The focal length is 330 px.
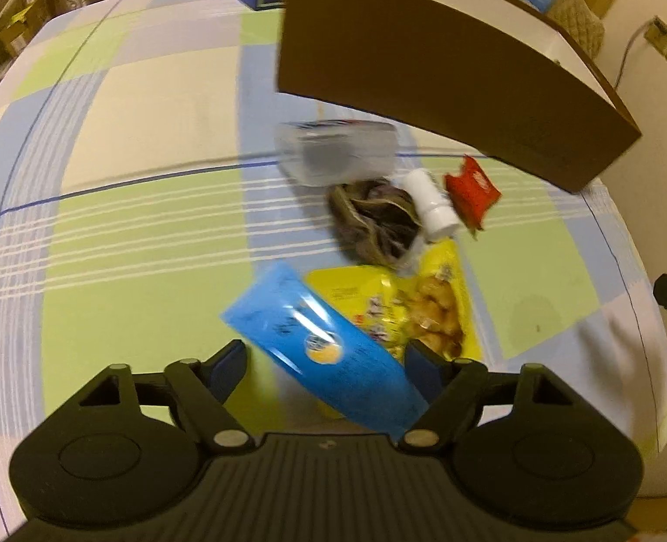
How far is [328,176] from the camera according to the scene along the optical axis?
16.6 centimetres

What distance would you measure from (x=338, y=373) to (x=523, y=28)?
505 millimetres

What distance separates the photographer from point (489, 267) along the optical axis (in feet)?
0.73

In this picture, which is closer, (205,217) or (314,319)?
(314,319)

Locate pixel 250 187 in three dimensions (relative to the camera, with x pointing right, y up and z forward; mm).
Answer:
(-56, 57, 210)

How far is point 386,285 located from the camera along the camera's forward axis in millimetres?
183

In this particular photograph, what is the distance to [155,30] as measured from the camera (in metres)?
0.27

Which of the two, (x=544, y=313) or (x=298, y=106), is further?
(x=298, y=106)

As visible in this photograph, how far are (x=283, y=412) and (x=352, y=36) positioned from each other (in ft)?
0.82

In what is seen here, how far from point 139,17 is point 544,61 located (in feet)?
1.58

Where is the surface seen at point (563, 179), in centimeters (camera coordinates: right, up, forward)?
(24.6, 9.7, 27.4)

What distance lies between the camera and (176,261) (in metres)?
0.18

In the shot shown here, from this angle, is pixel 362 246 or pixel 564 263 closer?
pixel 362 246

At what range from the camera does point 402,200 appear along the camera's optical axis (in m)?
0.17

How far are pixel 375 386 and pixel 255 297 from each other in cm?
7.6

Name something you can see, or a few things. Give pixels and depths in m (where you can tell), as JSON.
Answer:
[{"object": "blue packet", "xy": [322, 343], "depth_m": 0.153}, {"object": "white bottle", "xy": [431, 204], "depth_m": 0.204}, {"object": "clear plastic case", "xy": [335, 154]}, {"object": "red wrapper", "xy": [472, 193], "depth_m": 0.217}, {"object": "yellow snack bag", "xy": [426, 304], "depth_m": 0.176}, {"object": "dark bundled pouch", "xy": [374, 217], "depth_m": 0.171}]

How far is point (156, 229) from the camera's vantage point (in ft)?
0.61

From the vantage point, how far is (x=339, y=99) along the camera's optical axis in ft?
0.82
